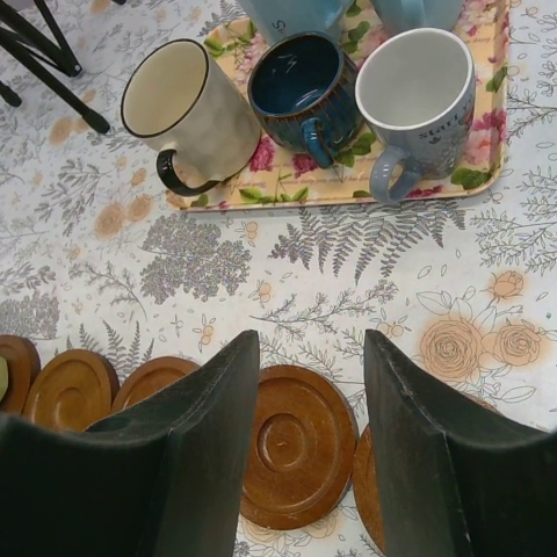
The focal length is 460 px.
- Sweeping right in the camera image, does the gripper travel away from or toward the grey-blue cup @ (416,81)?
= toward
- If someone blew on the grey-blue cup @ (416,81) from the side facing the middle of the photo, which way would it drift in the image, left or right?
= right
